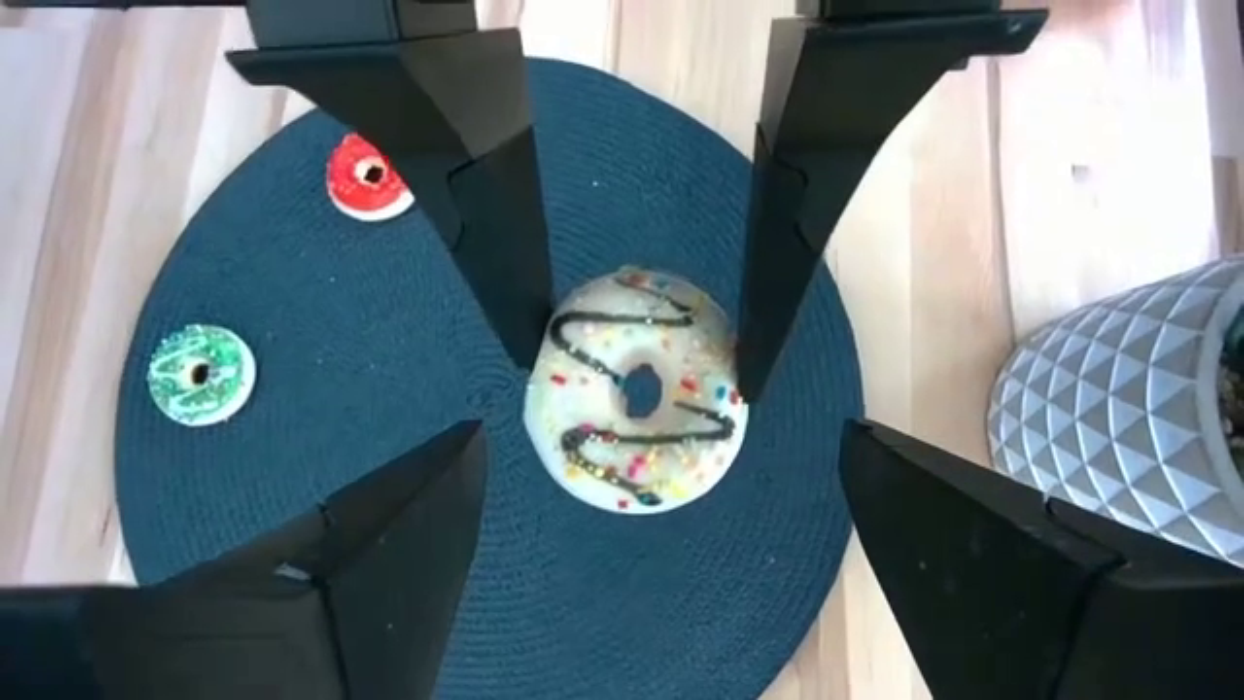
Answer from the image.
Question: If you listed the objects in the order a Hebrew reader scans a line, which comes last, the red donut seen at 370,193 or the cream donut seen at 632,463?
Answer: The red donut.

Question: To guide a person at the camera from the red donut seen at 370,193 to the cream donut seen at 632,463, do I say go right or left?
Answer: Right.

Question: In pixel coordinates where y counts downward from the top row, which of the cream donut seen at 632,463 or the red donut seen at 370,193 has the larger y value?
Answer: The cream donut.

